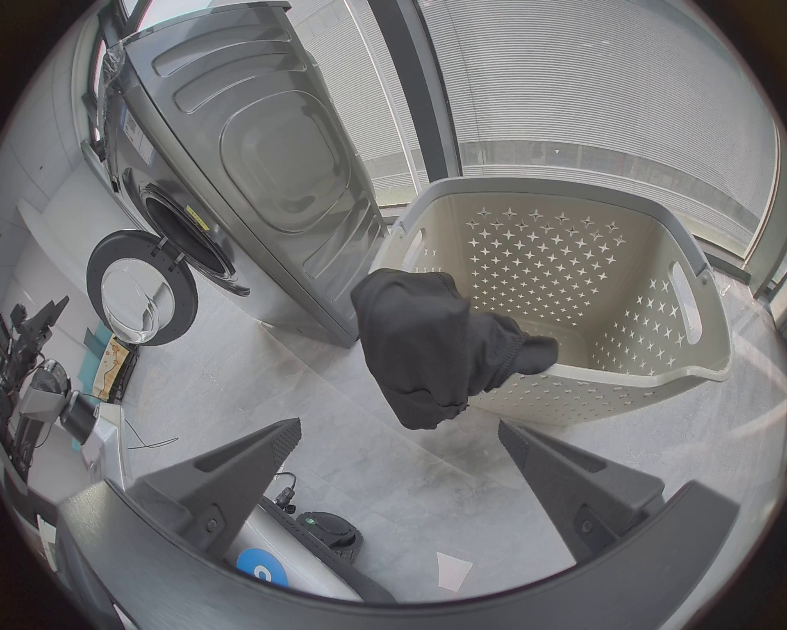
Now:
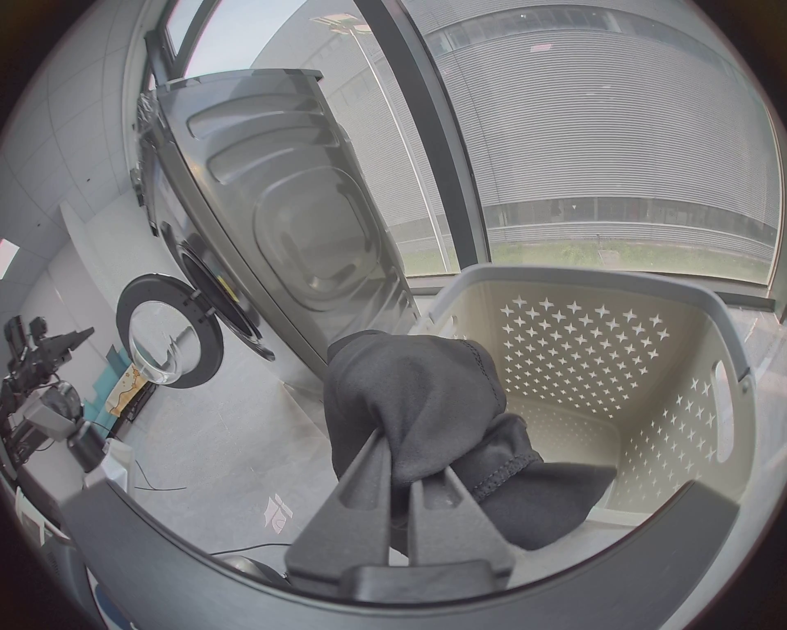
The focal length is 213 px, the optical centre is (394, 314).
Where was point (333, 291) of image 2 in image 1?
[305, 213]
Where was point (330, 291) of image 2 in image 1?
[302, 213]
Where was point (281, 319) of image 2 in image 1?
[255, 245]
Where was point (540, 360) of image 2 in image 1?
[505, 271]
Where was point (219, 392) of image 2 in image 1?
[198, 344]
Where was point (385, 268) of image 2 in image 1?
[354, 192]
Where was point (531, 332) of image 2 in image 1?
[496, 244]
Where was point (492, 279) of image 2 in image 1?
[456, 192]
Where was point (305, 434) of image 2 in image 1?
[287, 366]
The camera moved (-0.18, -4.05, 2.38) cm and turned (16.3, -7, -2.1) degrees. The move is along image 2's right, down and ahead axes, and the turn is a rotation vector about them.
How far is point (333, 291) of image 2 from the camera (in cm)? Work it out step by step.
In image 1: (305, 213)
Lens distortion: too large to triangulate
Depth ≈ 41.5 cm
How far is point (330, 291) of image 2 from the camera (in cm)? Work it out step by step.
In image 1: (302, 213)
Lens distortion: too large to triangulate
Depth ≈ 40.9 cm
